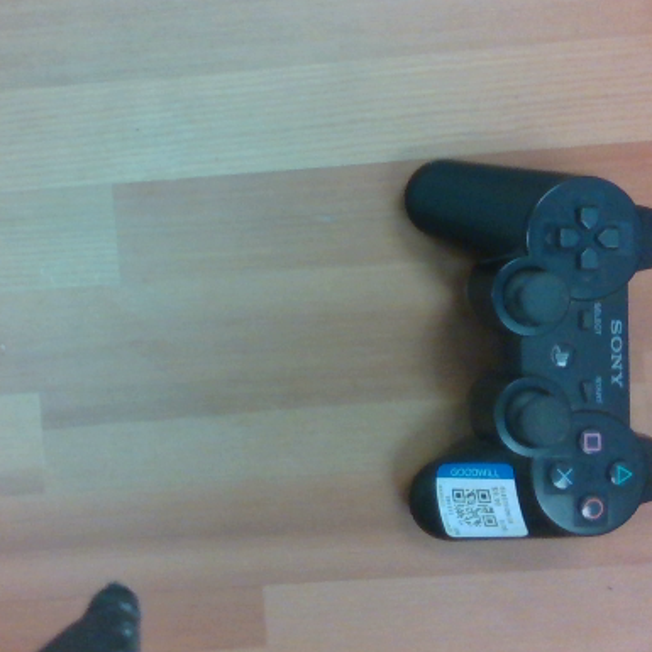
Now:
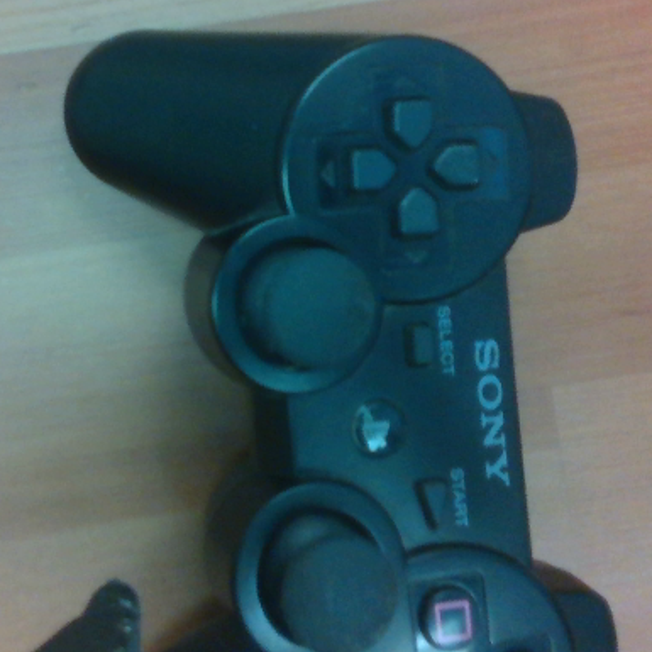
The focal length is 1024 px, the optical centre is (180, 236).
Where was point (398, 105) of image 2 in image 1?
[583, 209]
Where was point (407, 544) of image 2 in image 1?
[573, 408]
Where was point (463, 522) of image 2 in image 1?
[599, 401]
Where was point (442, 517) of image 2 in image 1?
[590, 398]
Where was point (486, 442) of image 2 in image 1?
[613, 367]
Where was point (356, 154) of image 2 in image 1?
[562, 230]
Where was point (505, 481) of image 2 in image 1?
[620, 385]
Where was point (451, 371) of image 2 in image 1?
[599, 333]
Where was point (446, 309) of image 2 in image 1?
[598, 304]
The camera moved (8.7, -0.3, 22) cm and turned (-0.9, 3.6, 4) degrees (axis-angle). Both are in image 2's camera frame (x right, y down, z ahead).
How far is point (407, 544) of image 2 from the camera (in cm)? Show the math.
In image 1: (573, 408)
Lens distortion: small
With the camera's turn undone = (573, 408) rotated by (0.9, -3.6, -4) degrees = (510, 363)
Shift in y = 363 − 544 = -181 px
Pixels from centre = 363 − 236 = 127 px
Depth = (focal length × move down − pixels from centre × move ahead) / shift = (1024 × (-0.3) − 127 × 22) / (-181) = (-307.2 − 2794) / (-181) = -3101.2 / (-181) = 17.1 cm
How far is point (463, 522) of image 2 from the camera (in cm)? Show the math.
In image 1: (599, 401)
Lens distortion: small
With the camera's turn undone = (599, 401) rotated by (0.9, -3.6, -4) degrees = (534, 354)
Shift in y = 354 − 522 = -168 px
Pixels from centre = 354 − 236 = 118 px
Depth = (focal length × move down − pixels from centre × move ahead) / shift = (1024 × (-0.3) − 118 × 22) / (-168) = (-307.2 − 2596) / (-168) = -2903.2 / (-168) = 17.3 cm
